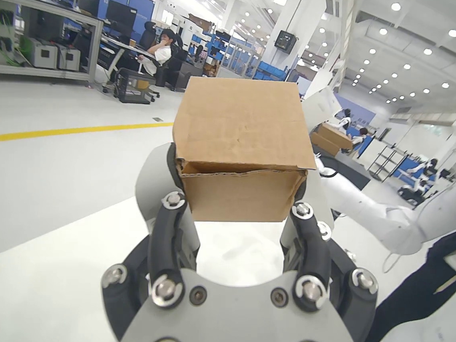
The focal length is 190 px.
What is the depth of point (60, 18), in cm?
245.7
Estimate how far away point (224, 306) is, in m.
0.057
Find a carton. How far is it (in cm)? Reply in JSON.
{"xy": [242, 142], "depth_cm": 10.4}
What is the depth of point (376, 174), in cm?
582.4
